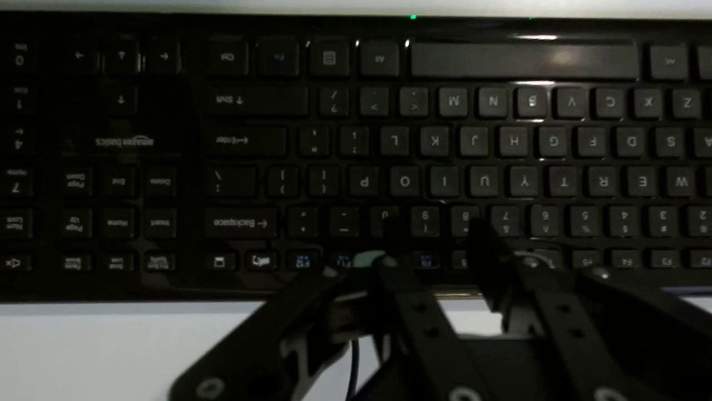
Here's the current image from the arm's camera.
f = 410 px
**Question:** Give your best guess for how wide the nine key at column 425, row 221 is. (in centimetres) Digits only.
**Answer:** 1.4

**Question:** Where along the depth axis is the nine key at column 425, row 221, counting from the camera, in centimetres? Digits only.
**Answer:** 19.1

